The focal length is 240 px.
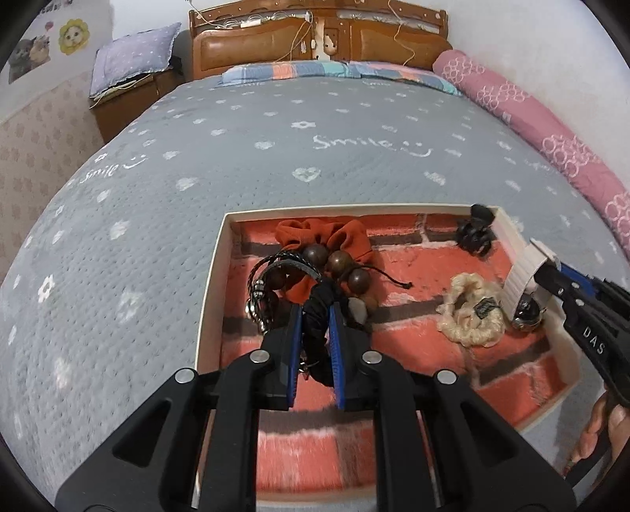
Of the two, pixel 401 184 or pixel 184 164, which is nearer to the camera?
pixel 401 184

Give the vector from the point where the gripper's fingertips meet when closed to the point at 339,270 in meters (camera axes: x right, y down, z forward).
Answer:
(0.018, -0.021, 0.049)

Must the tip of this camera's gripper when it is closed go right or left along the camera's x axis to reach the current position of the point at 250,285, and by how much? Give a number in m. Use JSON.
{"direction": "left", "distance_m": 0.047}

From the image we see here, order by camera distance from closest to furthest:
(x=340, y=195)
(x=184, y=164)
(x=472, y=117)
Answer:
1. (x=340, y=195)
2. (x=184, y=164)
3. (x=472, y=117)

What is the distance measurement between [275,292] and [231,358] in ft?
0.209

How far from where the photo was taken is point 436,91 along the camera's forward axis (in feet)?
3.074

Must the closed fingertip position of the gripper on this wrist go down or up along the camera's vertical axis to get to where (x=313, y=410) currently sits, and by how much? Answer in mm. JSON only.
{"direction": "down", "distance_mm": 76}

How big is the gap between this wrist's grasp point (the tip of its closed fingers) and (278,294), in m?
0.065

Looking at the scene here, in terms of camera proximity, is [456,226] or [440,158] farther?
[440,158]

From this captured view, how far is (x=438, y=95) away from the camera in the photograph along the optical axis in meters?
0.875

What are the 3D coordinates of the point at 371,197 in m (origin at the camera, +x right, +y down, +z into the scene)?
(0.071, -0.067, 0.297)

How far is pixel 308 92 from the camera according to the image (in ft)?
2.330

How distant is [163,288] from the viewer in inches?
8.13

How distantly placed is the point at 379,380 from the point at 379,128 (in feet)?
1.739

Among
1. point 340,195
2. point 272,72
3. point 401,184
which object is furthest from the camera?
point 272,72

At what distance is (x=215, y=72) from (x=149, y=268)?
59.67 inches

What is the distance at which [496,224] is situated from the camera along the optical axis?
0.252 meters

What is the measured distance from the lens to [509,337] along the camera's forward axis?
16.7 centimetres

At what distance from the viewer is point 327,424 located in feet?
0.449

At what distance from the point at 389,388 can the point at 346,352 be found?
2.4cm

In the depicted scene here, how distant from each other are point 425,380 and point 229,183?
0.333 metres

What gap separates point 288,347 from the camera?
3.33 inches

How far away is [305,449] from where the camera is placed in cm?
12.4

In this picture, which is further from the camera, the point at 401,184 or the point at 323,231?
the point at 401,184

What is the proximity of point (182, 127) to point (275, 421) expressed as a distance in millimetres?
674

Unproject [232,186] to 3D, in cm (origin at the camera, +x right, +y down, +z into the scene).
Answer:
(-11.5, -9.0, 31.9)

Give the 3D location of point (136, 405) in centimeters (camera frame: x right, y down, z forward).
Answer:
(-14.6, 12.6, 12.7)
